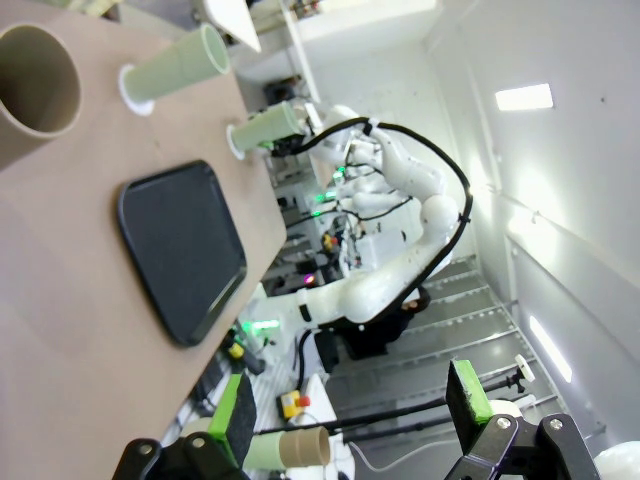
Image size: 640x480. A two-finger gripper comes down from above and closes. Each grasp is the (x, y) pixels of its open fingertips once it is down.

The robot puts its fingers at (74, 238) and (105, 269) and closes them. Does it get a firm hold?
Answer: No

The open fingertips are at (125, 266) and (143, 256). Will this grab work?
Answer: Yes

